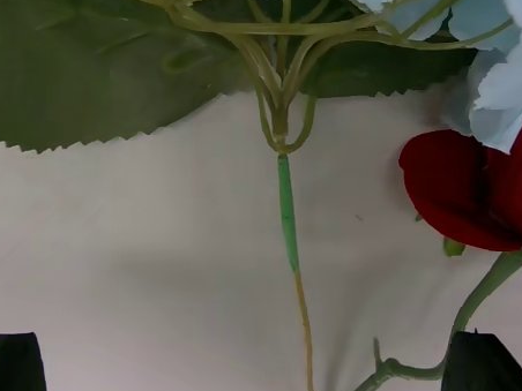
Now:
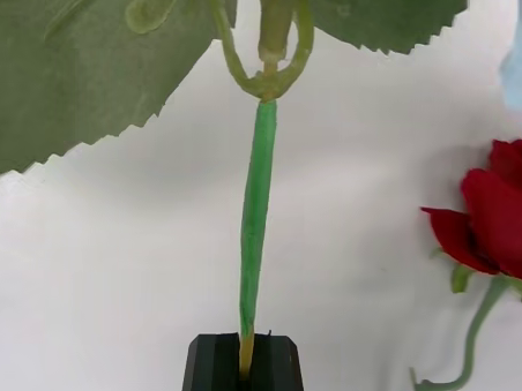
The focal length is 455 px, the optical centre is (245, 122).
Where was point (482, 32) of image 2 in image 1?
out of view
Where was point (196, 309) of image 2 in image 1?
[92, 253]
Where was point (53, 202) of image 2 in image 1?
out of view
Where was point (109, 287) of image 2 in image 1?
out of view
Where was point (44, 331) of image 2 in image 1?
out of view
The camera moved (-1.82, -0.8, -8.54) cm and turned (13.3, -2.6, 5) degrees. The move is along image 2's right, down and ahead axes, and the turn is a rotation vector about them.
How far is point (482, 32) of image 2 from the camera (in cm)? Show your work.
Same point in image 1: out of view, so can't triangulate
Estimated depth ≈ 22.8 cm
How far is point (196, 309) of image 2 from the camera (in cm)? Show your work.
Same point in image 1: (92, 253)
Lens distortion: small
Corrected for the turn = (92, 253) rotated by (-13.3, 2.6, -5) degrees = (118, 389)
Parallax in y = 389 − 309 = 80 px
Pixels from centre = 389 − 122 = 267 px
Depth = (focal length × move down − pixels from centre × move ahead) ÷ parallax = (455 × (-0.8) − 267 × (-8.54)) ÷ 80 = (-364 − (-2280.18)) ÷ 80 = 1916.18 ÷ 80 = 24.0 cm
